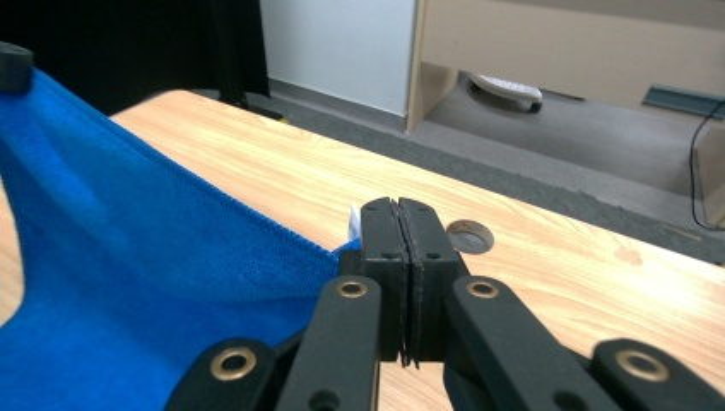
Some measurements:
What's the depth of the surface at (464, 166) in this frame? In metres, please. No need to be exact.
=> It's about 1.47 metres away.
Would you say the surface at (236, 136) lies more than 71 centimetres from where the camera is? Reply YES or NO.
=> NO.
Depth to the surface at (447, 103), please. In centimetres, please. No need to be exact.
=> Roughly 188 centimetres from the viewpoint.
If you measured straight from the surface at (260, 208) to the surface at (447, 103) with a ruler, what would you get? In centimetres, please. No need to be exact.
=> About 165 centimetres.
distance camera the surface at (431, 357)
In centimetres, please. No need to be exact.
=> Somewhere near 8 centimetres.
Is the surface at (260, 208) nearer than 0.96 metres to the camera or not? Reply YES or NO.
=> YES.
